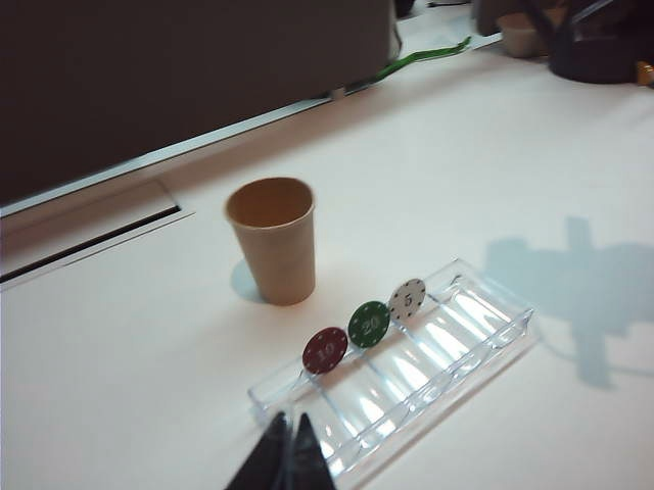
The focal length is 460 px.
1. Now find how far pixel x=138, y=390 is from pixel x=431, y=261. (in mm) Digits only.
268
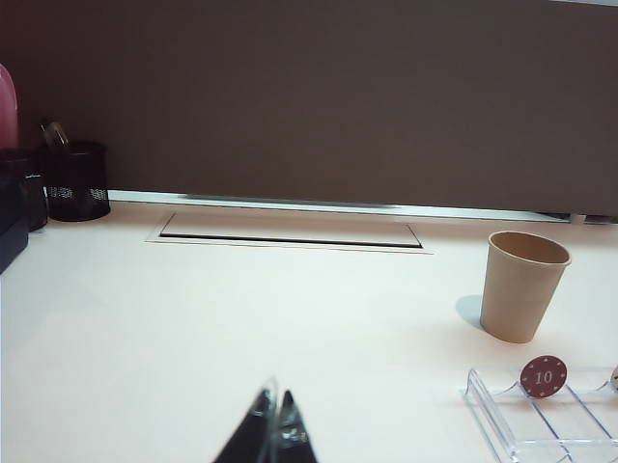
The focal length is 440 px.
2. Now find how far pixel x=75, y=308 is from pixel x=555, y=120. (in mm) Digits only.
702
